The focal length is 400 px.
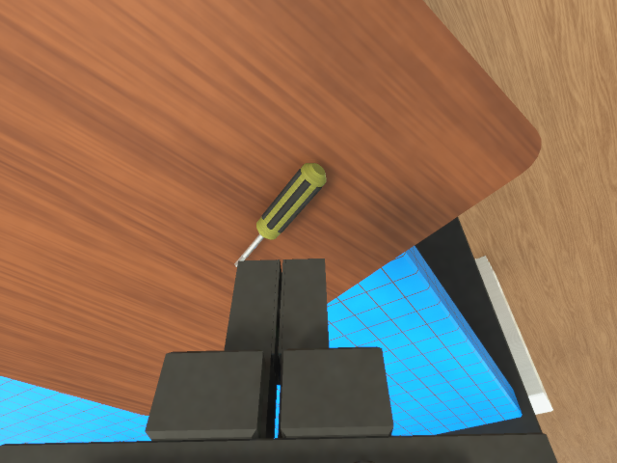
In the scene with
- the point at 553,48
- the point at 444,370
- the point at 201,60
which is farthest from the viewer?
the point at 553,48

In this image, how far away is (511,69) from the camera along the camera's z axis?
38.30 inches

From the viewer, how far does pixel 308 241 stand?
0.230 metres

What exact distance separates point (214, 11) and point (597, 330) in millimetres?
2144

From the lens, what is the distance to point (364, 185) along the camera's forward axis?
202mm

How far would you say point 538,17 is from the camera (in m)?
0.892

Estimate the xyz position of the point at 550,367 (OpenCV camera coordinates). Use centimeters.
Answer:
(120.6, 67.4, 200.3)

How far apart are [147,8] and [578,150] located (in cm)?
128.8

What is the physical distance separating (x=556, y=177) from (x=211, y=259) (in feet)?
4.111

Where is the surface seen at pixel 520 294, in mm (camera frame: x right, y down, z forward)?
(837, 250, 1593)

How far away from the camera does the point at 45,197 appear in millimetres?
208

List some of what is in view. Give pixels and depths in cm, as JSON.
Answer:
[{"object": "screwdriver", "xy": [288, 204], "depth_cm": 19.2}]

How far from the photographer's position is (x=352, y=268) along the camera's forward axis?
0.246 meters

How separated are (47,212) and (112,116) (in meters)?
0.078

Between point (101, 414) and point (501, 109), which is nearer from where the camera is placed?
point (501, 109)

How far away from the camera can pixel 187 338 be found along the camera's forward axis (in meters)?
0.303

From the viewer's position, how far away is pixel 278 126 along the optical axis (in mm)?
179

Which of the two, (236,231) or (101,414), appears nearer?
(236,231)
